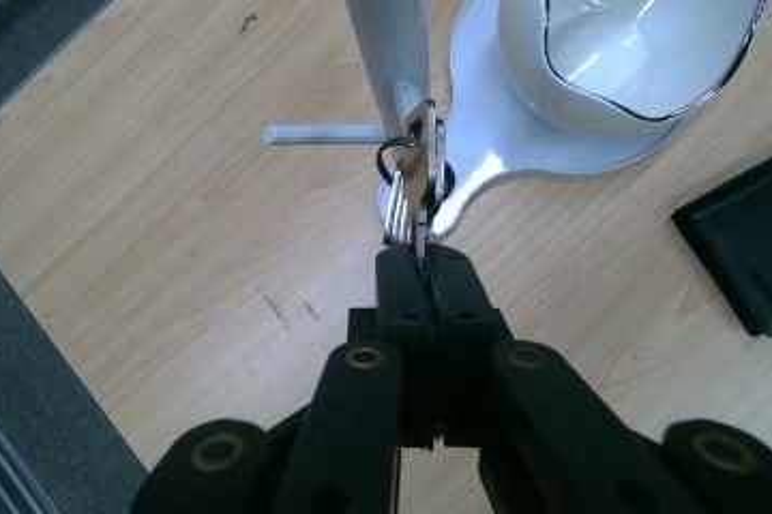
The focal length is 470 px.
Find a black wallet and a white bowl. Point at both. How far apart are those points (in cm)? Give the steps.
Black wallet: pixel (751, 225), depth ≈ 28.8 cm
White bowl: pixel (616, 63), depth ≈ 31.2 cm
Gap across the image ≈ 13.3 cm
Depth gap = 31.2 - 28.8 = 2.4 cm
Total distance = √(gap across the image² + depth gap²) = √(13.3² + 2.4²) = 13.5 cm
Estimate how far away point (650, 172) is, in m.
0.315
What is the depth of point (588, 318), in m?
0.310
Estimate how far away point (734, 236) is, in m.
0.289
